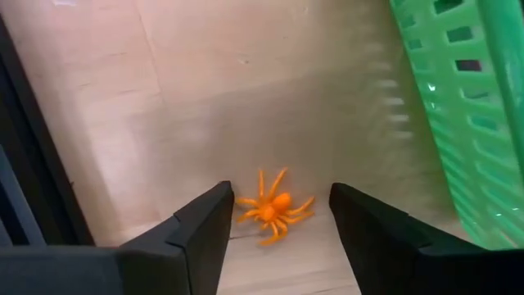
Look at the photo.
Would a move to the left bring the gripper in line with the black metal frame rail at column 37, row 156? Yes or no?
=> Yes
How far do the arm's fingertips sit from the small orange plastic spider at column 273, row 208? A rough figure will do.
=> Looks like 1 cm.
